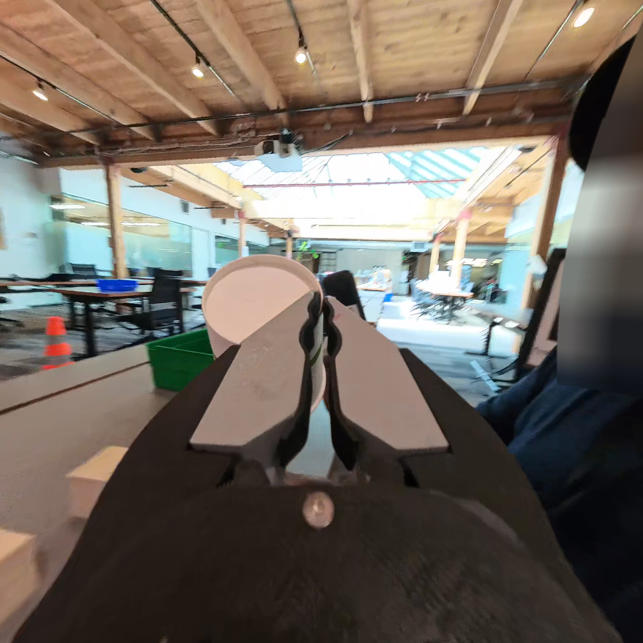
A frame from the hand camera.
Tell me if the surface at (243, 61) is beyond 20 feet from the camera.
Nope

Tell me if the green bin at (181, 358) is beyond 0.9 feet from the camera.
Yep

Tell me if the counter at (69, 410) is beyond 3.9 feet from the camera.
Nope

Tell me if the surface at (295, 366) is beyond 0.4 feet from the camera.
Nope

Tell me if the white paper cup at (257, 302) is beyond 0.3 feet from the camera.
Yep

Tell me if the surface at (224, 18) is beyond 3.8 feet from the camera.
Yep

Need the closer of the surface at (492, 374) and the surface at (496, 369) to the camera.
The surface at (492, 374)

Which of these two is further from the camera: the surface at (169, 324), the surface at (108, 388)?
The surface at (169, 324)

